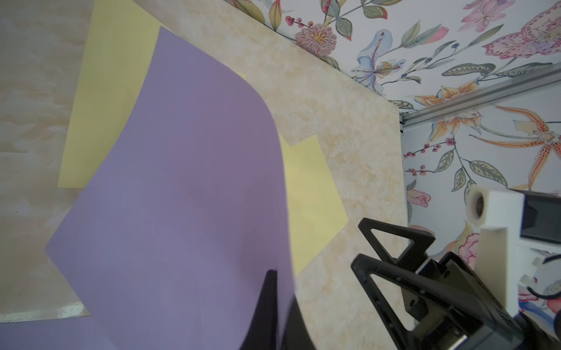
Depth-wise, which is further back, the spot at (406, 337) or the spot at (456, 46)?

spot at (456, 46)

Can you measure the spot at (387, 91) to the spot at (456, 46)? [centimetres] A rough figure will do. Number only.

17

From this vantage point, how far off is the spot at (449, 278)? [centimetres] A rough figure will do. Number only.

18

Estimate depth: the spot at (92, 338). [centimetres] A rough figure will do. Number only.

20

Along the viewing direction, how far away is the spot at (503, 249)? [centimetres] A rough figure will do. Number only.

14

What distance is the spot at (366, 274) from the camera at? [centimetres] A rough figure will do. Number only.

15

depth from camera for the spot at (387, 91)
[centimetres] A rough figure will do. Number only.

56

